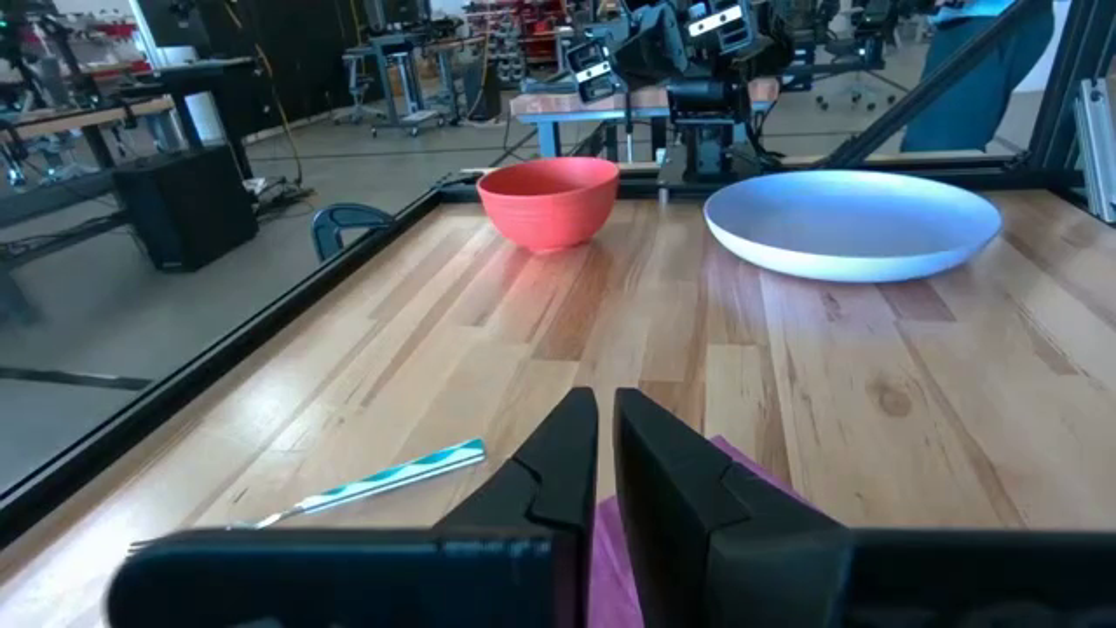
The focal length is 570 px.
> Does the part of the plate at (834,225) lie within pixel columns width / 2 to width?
Yes.
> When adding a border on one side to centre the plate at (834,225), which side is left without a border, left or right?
Left.
